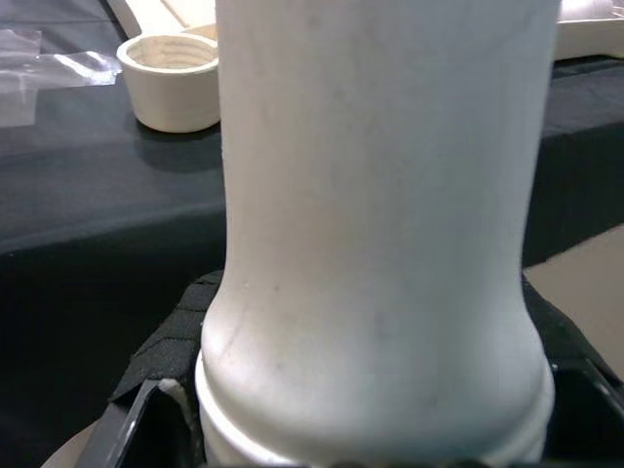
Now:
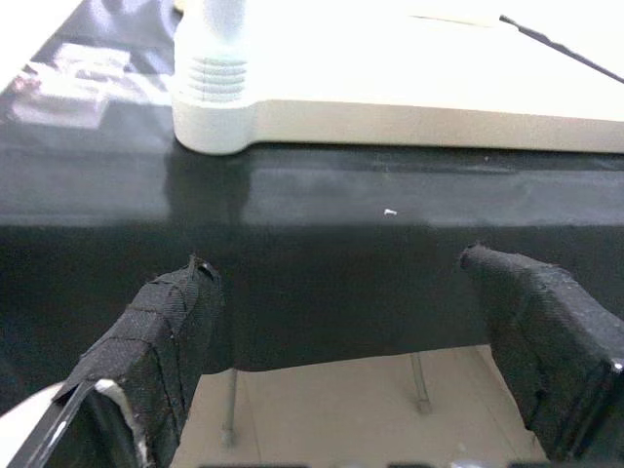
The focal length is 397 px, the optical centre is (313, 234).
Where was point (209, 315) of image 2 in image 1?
on the gripper
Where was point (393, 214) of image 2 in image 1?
hidden
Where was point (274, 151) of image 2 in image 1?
hidden
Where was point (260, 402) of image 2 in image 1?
hidden
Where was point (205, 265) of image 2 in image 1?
on the gripper
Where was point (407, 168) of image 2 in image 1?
hidden
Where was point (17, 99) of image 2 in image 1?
out of view
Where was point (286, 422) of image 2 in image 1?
hidden
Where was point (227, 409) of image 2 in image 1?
hidden
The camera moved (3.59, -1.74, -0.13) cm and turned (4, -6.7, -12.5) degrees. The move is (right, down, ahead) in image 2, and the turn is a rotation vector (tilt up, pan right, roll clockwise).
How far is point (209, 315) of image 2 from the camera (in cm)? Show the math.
In image 1: it moves with the camera, so can't triangulate
Depth by eye ≈ 9.5 cm
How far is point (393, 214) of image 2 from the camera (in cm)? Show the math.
In image 1: hidden, so can't triangulate
Depth by eye ≈ 22.9 cm
